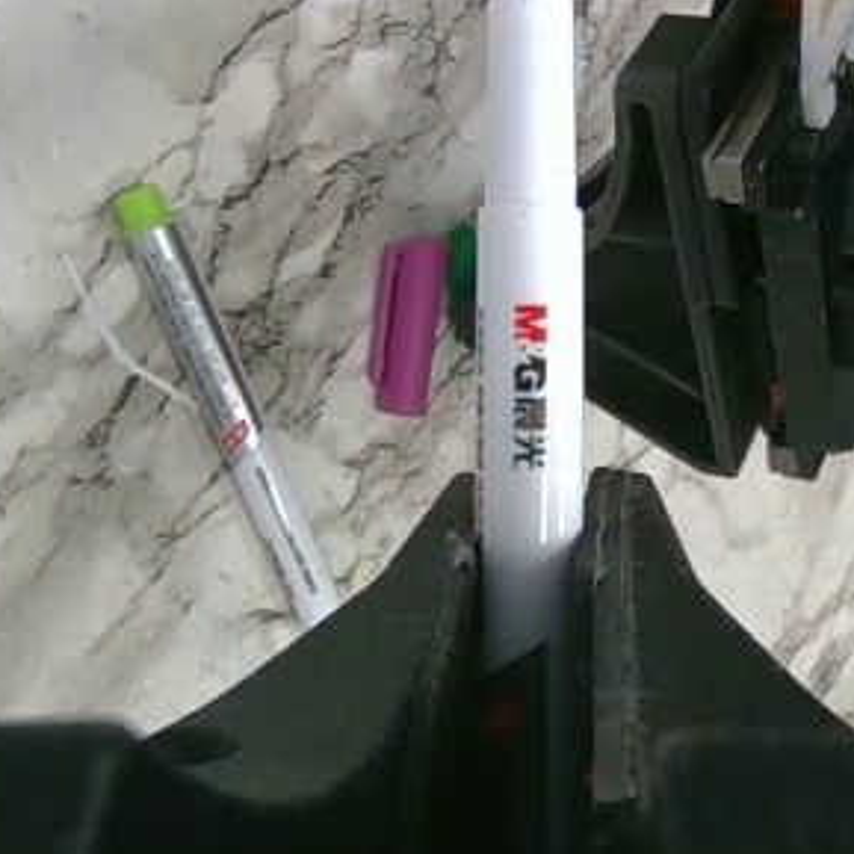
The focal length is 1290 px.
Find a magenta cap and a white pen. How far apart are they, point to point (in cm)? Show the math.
Magenta cap: at (418, 258), depth ≈ 29.9 cm
White pen: at (530, 323), depth ≈ 11.8 cm
Gap across the image ≈ 4.1 cm
Depth gap = 29.9 - 11.8 = 18.1 cm
Straight-line distance = √(gap across the image² + depth gap²) = √(4.1² + 18.1²) = 18.6 cm
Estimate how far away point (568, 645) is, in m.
0.096
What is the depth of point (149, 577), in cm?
25.3
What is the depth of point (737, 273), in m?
0.234
